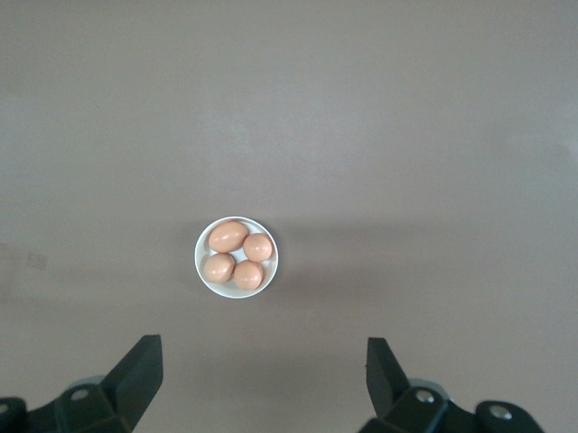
- What's the depth of pixel 258,79 in this frame? Use meters. Digits only.
= 0.511
- What's the z-distance of pixel 556,340 from the camera? Use meters. Digits only.
= 0.550
- Quick one: depth of pixel 506,301? Use meters. Digits only.
= 0.544
- What's the length of the vector from pixel 258,79 to pixel 265,163? Use meters. Digits only.
= 0.123
- Compute the norm of the vector from pixel 486,102 to pixel 556,340. Use meters. Digits only.
= 0.392
